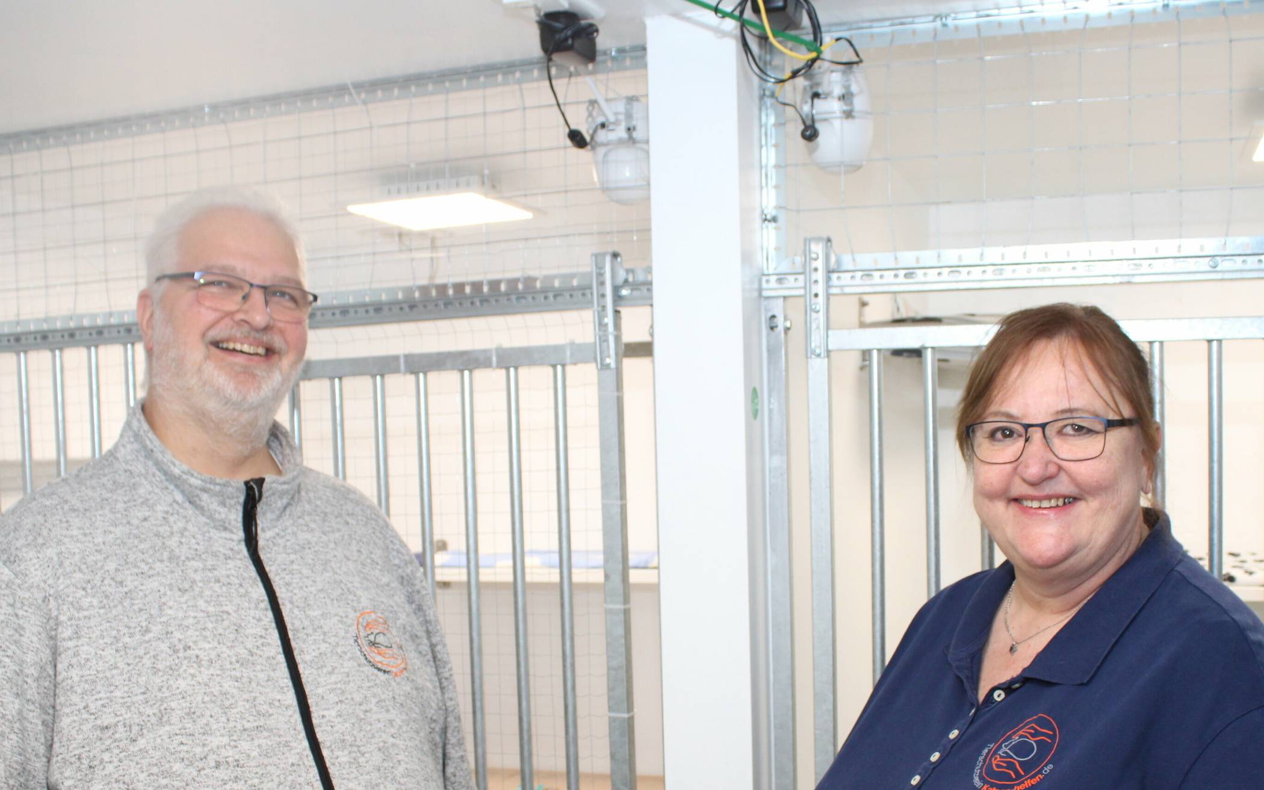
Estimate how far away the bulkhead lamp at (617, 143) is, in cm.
229.1
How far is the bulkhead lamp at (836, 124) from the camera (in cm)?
219.1
